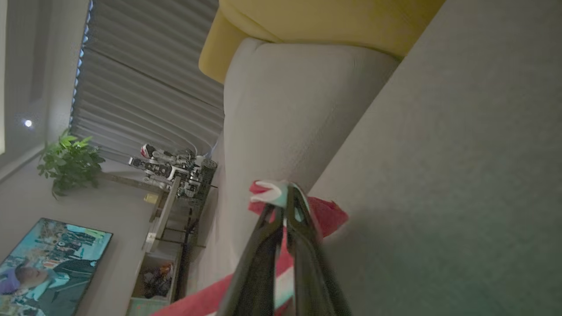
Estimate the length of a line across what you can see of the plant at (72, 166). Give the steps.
Physical size ≈ 66.7 cm
Edge pixels: (56, 142), (86, 187)
Size in pixels = √((86 − 56)² + (187 − 142)²) = 54 px
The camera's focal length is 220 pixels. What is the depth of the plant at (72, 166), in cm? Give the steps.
Distance = focal length × physical size / size in pixels = 220 × 66.7 / 54 = 271.7 cm
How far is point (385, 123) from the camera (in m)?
0.232
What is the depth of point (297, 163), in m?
0.438
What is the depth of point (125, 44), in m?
2.768
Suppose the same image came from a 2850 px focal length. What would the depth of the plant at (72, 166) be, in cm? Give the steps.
Distance = focal length × physical size / size in pixels = 2850 × 66.7 / 54 = 3520.3 cm
